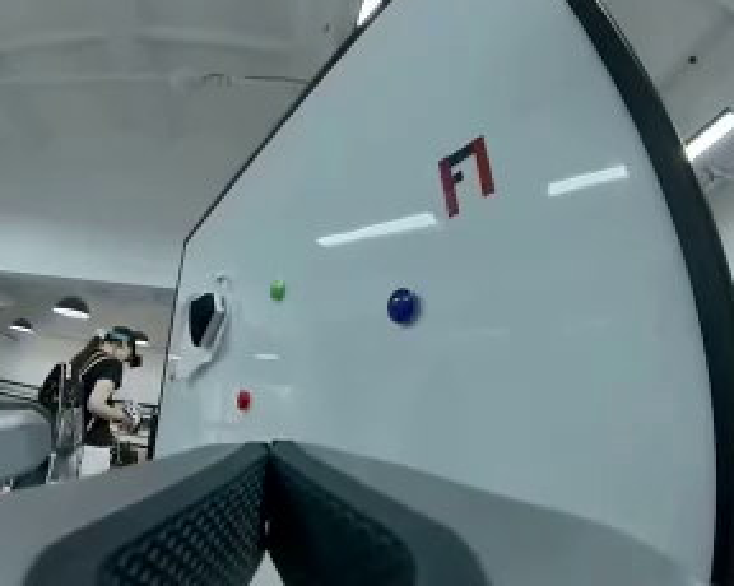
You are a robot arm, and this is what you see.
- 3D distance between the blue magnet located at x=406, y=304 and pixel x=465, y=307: 2.2 inches
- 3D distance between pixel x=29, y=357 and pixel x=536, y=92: 251.6 inches
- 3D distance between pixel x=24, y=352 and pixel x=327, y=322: 242.6 inches
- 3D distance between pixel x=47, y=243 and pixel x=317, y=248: 170.2 inches
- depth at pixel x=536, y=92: 10.5 inches
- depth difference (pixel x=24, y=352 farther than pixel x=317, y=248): 145.3 inches
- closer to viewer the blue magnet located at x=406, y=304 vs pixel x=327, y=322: the blue magnet located at x=406, y=304
